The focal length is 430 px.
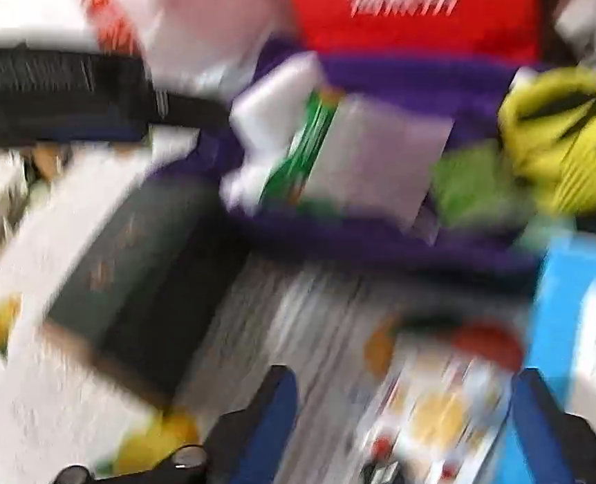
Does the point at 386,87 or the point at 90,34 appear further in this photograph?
the point at 90,34

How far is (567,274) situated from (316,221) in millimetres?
130

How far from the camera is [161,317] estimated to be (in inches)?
8.31

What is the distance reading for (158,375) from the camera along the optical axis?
212mm

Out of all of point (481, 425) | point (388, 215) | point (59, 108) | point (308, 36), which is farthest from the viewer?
point (308, 36)

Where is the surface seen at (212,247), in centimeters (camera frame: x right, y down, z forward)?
(-4.9, 0.3, 24.1)

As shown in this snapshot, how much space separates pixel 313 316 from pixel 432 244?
0.078m

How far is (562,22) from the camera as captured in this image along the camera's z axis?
27.1 cm

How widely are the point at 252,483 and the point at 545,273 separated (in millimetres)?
132

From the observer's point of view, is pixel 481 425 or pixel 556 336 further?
pixel 481 425

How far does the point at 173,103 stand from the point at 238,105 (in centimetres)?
17.1

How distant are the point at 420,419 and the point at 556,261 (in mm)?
93

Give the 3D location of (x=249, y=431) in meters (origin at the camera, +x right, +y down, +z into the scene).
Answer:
(-0.012, 0.041, 0.088)

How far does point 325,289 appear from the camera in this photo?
9.53 inches

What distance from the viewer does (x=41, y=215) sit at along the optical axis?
0.418 metres

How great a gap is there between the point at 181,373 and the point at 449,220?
173mm

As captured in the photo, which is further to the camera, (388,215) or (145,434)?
(388,215)

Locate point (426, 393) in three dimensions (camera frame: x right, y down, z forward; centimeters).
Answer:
(5.7, 7.0, 18.1)

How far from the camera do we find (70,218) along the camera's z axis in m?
0.387

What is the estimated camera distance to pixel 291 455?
0.608ft

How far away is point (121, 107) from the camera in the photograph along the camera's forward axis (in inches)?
4.36

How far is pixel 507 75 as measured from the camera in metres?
0.295

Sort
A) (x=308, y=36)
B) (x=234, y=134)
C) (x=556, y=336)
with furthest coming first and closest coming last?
1. (x=308, y=36)
2. (x=234, y=134)
3. (x=556, y=336)
